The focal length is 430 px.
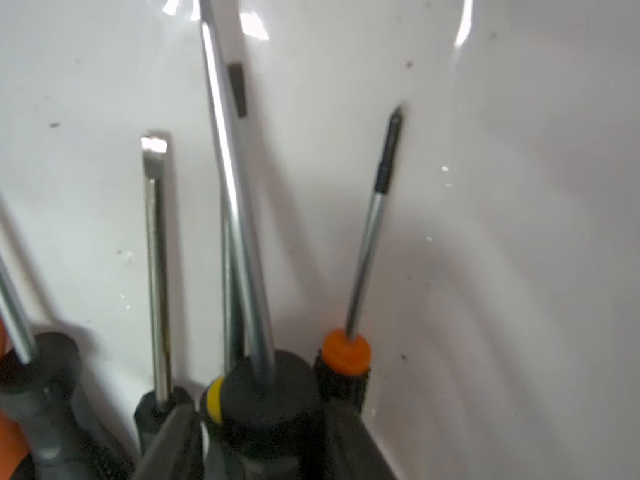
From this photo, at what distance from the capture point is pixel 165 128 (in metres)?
0.081

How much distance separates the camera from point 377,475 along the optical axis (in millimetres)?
79

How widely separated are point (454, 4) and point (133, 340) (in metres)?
0.104

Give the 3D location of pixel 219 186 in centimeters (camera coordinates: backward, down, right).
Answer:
(-8.6, -1.1, -2.1)

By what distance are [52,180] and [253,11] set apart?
58 millimetres

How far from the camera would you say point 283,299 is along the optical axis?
0.342 ft

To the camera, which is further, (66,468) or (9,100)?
(66,468)

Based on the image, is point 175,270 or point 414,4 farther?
point 175,270

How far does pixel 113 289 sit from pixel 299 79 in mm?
68

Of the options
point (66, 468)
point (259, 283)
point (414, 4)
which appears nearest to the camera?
point (414, 4)

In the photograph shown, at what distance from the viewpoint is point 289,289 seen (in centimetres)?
10.3

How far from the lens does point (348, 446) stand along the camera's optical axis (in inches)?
3.36

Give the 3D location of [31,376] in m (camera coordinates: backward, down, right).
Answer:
(-0.103, 0.033, -0.074)

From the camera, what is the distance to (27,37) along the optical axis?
0.238 feet

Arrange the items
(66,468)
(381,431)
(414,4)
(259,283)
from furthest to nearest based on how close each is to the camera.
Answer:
(381,431) → (66,468) → (259,283) → (414,4)

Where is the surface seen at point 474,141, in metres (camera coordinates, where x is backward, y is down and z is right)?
(-0.083, -0.018, 0.028)

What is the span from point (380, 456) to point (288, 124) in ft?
0.195

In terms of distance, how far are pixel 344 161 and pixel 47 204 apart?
69 mm

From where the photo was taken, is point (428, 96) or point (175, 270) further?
point (175, 270)

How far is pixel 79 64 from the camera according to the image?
75 millimetres

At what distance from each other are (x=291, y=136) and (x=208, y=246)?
32mm

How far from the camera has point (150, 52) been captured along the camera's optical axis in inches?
2.91

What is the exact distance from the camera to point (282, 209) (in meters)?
0.091
